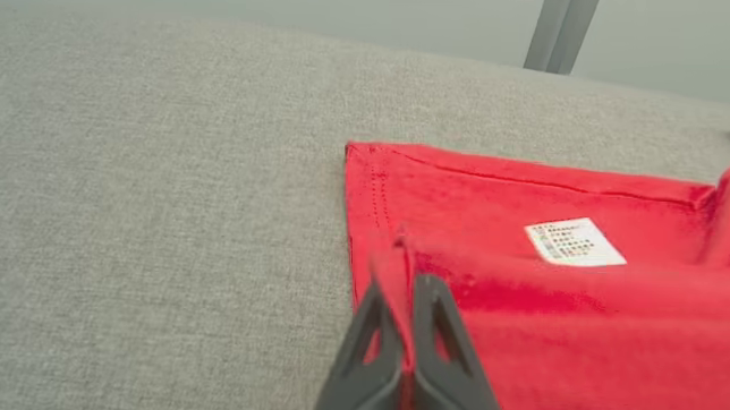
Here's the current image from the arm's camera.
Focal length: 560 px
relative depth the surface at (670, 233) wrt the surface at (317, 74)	-3.6 in
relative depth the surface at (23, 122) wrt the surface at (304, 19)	-17.3 in
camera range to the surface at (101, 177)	9.4 in
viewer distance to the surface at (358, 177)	9.9 in
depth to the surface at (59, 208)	8.7 in
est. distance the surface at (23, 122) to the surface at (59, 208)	2.8 in
